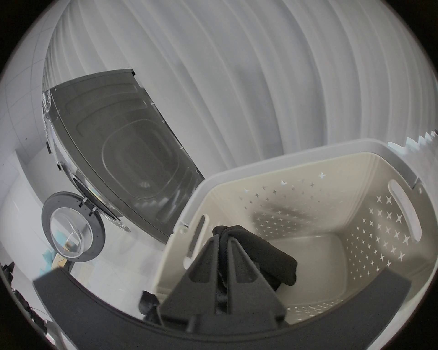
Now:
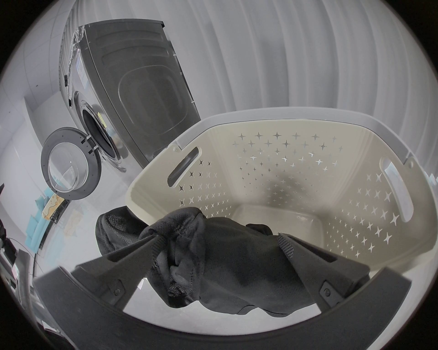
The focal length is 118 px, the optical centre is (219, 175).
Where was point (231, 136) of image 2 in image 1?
[234, 192]
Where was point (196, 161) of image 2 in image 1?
[206, 229]
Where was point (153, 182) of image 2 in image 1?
[172, 274]
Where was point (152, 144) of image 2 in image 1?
[153, 206]
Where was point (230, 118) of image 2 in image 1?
[230, 176]
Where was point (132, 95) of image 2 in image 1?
[119, 161]
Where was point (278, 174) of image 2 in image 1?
[288, 213]
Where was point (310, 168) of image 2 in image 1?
[319, 201]
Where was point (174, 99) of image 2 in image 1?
[163, 152]
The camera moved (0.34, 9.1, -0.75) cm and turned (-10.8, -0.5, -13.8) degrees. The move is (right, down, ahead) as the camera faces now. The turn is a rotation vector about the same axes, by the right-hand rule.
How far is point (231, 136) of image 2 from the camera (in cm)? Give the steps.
Match in image 1: (234, 192)
Lens distortion: small
With the camera's turn undone = (234, 192) rotated by (10.8, 0.5, 13.8) degrees = (233, 173)
Shift in y = 173 - 136 = 37 px
Pixels from centre = 173 - 175 = -2 px
Depth = (focal length * move down - pixels from centre * move ahead) / shift = (118 * 9.1 - (-2) * (-0.75)) / 37 = (1073.8 - 1.5) / 37 = 1072.3 / 37 = 29.0 cm
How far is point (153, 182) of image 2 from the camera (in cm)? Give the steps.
Match in image 1: (172, 274)
Lens distortion: too large to triangulate
Depth ~ 17.3 cm
